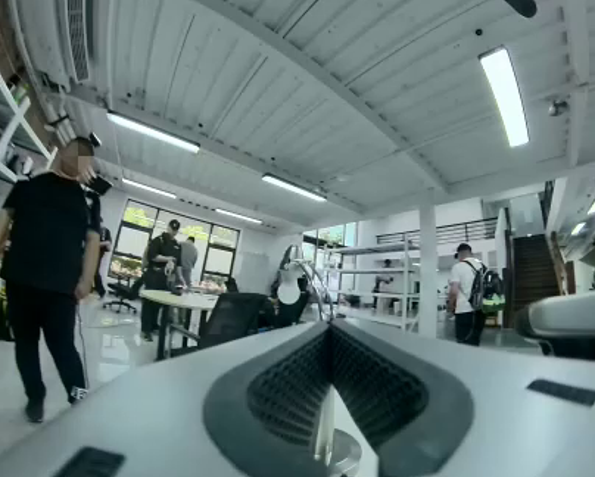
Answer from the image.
**I need the depth offset of the spot at pixel 167,155 relative to the spot at pixel 212,108, please. Use feet. A rough figure will do. Leave out the unit.**
3

**Say how far the spot at pixel 530,180 is from the spot at pixel 433,139. Use feet. A rough figure will do. Leave out the unit.**
6

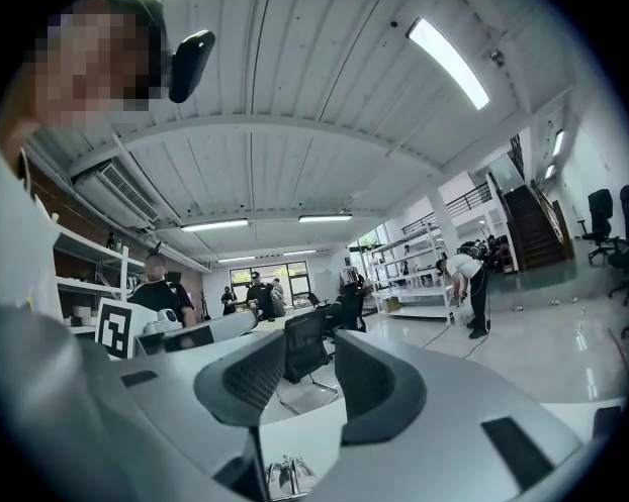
**Say how far the spot at pixel 277,275 is from the spot at pixel 220,286. Use feet. A rough figure will do. Leave out the unit.**
6

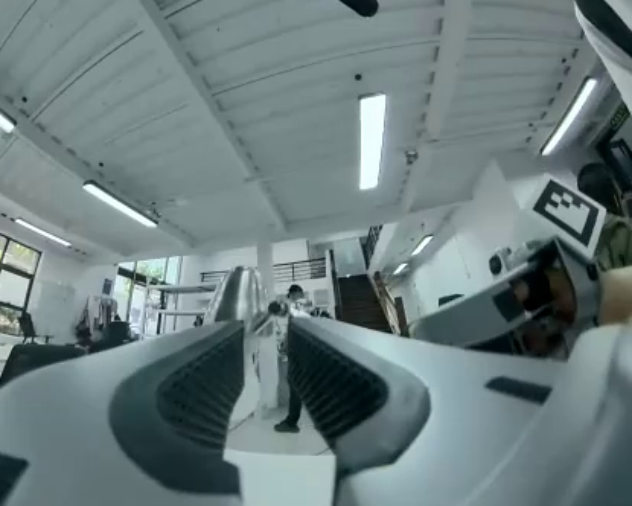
**Say how far the spot at pixel 197,200 is from the spot at pixel 284,66. Use feet. A rough figure will do. Leave out the unit.**
7

